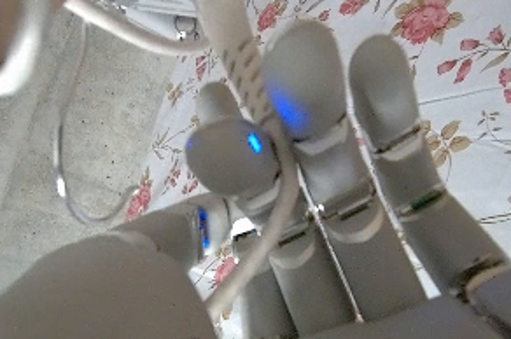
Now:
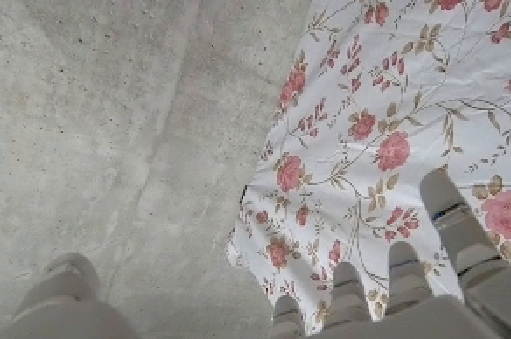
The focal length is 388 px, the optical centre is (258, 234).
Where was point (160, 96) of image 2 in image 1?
out of view
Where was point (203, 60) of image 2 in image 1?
[38, 173]
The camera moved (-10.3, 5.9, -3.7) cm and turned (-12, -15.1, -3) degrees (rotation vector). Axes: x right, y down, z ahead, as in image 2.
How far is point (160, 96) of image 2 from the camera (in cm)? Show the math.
Match in image 1: out of view, so can't triangulate
Depth by eye ≈ 90.7 cm
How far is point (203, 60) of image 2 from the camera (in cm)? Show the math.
Match in image 1: (38, 173)
Lens distortion: small, but non-square pixels can throw off triangulation
Depth by eye ≈ 90.9 cm
